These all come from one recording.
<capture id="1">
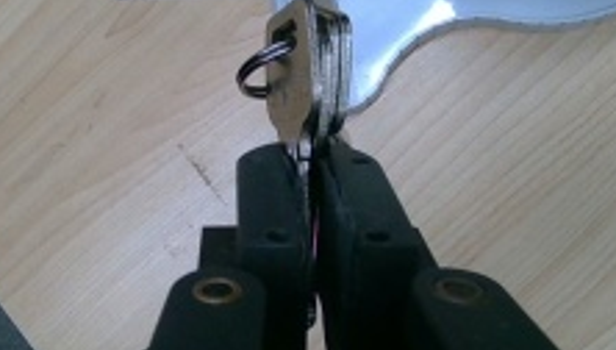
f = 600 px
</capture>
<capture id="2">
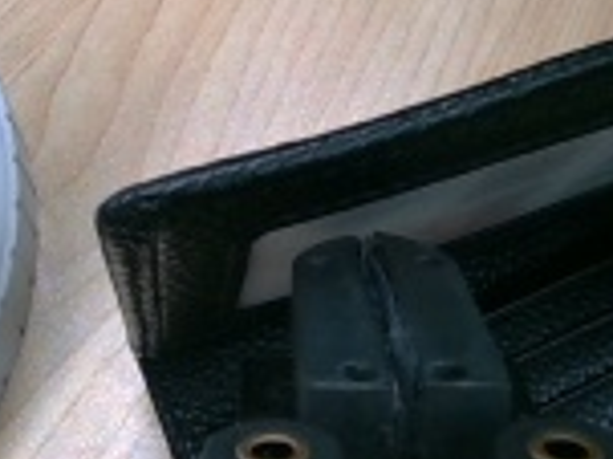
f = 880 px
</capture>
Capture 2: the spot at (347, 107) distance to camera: 20 cm.
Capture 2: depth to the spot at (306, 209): 10 cm.
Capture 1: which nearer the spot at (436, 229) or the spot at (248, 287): The spot at (248, 287).
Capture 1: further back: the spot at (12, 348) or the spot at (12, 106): The spot at (12, 348).
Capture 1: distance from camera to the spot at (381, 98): 33 cm.
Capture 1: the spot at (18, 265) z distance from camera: 35 cm.
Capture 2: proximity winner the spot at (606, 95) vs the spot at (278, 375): The spot at (606, 95).
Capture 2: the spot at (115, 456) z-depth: 16 cm.
